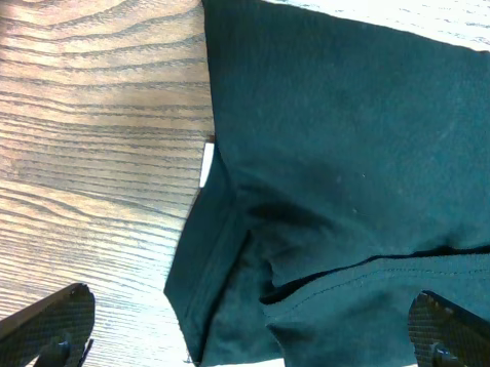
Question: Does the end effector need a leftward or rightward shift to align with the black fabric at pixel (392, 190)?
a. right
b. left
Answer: a

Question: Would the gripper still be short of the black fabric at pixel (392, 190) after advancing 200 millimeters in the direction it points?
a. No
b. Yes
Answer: a

